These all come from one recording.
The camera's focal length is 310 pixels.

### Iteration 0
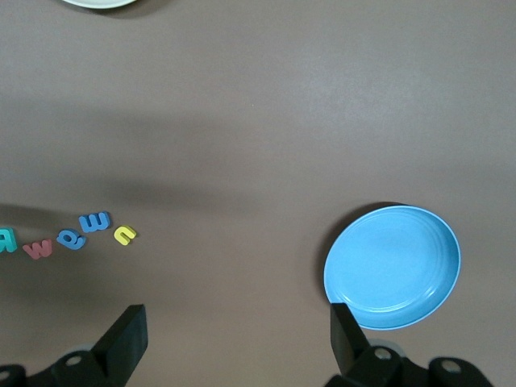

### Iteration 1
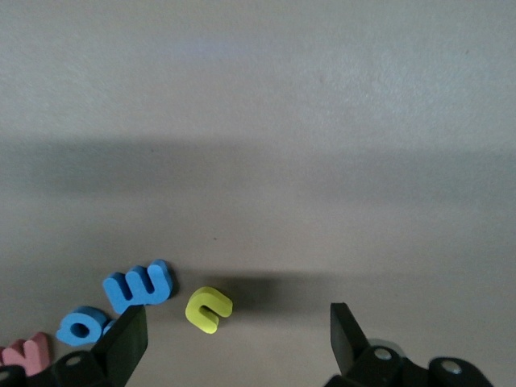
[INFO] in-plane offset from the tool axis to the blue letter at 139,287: Left 0.059 m / up 0.004 m.

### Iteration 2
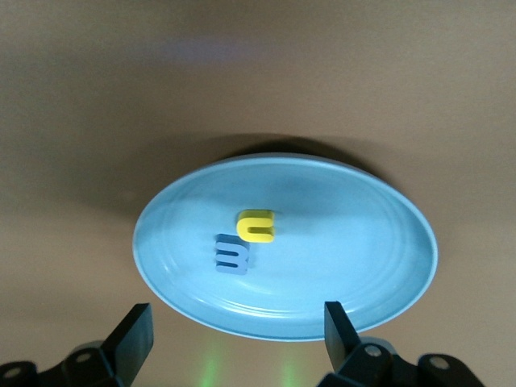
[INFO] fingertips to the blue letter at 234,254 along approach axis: 0.062 m.
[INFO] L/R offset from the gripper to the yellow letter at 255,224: Right 0.009 m.

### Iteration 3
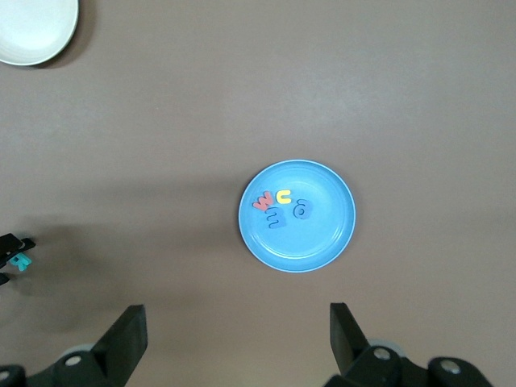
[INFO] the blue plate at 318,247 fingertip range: 0.405 m.
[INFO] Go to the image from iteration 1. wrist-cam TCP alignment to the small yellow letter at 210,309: Left 0.020 m / down 0.015 m.
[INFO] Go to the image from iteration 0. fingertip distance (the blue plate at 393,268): 0.364 m.
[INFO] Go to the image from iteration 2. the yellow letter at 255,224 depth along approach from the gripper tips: 0.040 m.
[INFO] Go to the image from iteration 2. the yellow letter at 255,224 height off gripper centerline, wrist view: Up 0.036 m.
